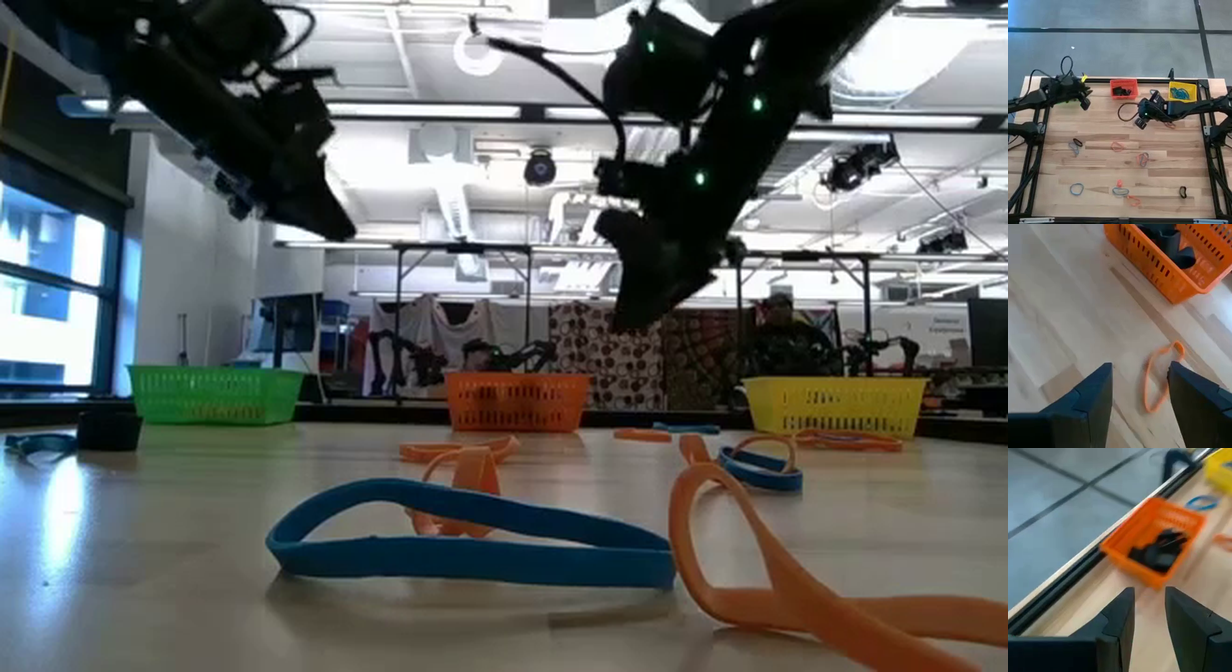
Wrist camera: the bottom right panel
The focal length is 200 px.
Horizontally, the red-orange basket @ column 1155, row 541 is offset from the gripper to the right.
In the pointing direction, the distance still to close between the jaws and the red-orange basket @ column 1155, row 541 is 227 mm.
